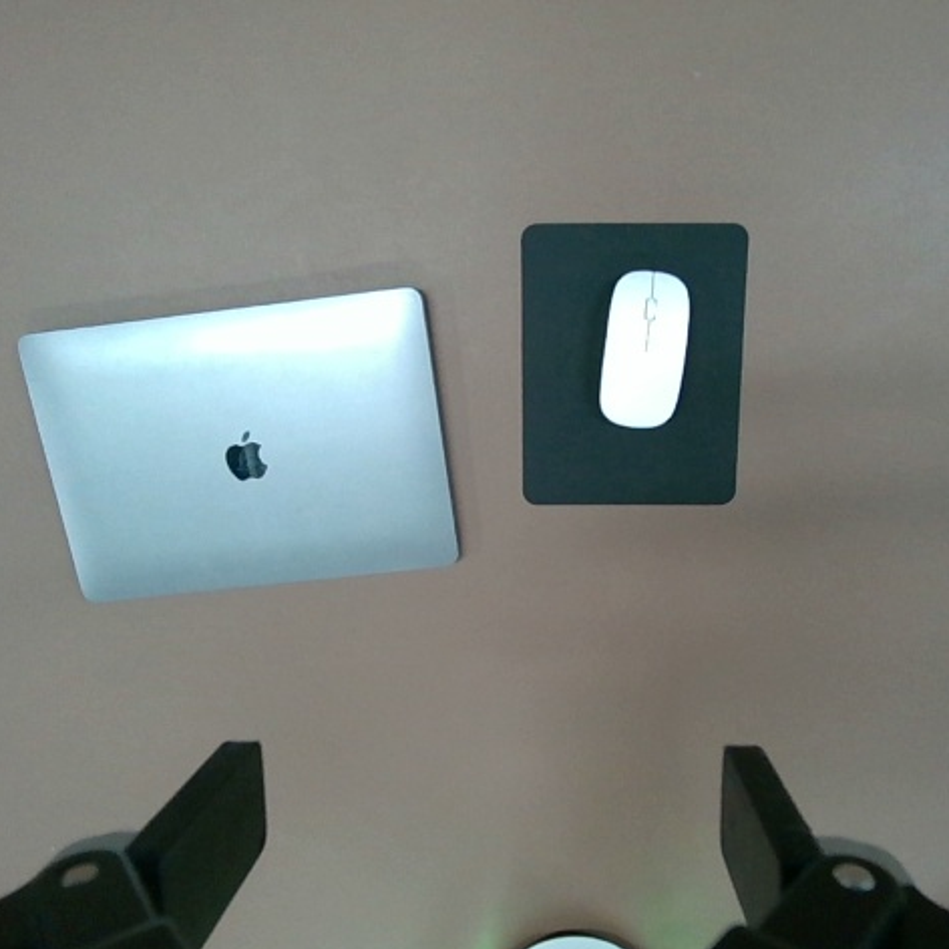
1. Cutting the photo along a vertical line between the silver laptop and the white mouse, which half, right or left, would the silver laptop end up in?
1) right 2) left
2) left
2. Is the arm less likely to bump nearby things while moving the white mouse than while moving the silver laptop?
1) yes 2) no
1) yes
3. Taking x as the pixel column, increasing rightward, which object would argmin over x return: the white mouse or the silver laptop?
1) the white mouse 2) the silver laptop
2) the silver laptop
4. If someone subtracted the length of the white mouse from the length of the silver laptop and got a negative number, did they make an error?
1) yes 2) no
1) yes
